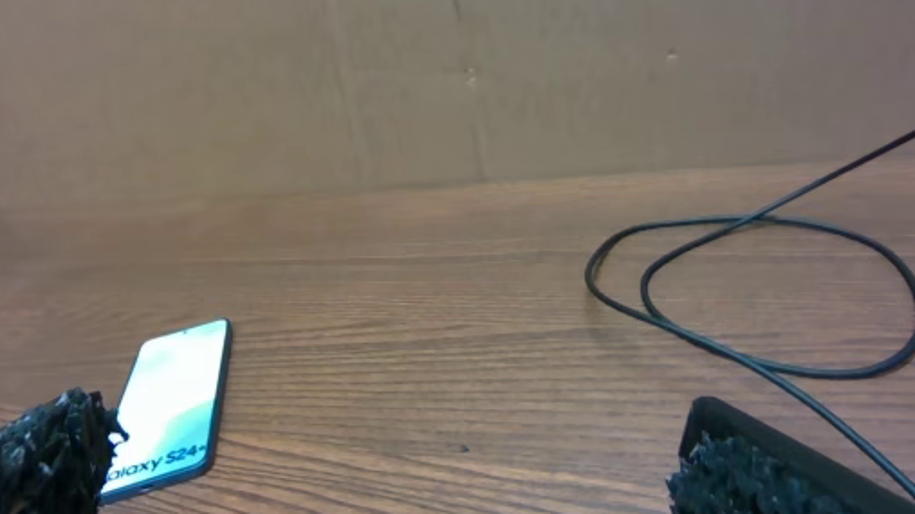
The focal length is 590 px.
Q1. How much further along its pointing direction must the tool tip go to reach the level of the phone? Tell me briefly.
A1. 10.0 in ahead.

Q2. Must the end effector translate rightward to align with the phone? Return a boolean.
A2. false

